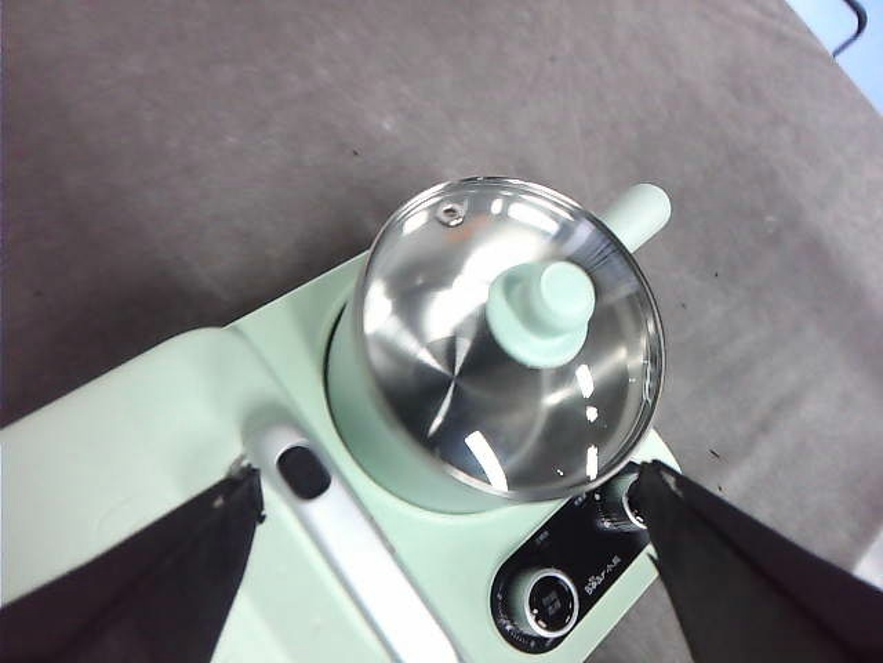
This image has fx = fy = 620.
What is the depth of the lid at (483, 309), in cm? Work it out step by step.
Real size ≈ 15.4 cm
Endpoints: (387, 223), (633, 445)
Size in pixels = sqrt((633 - 387)^2 + (445 - 223)^2) = 331 px
Depth = focal length * real size / size in pixels = 620 * 15.4 / 331 = 28.8 cm
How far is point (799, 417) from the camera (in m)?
0.527
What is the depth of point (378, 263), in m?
0.274
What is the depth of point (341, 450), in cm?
33.3
